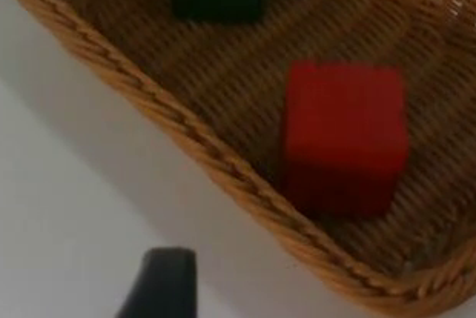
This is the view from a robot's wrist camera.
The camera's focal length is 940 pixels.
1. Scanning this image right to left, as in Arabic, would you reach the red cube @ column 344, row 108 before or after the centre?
before
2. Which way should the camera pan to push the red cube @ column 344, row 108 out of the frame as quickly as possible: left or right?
left
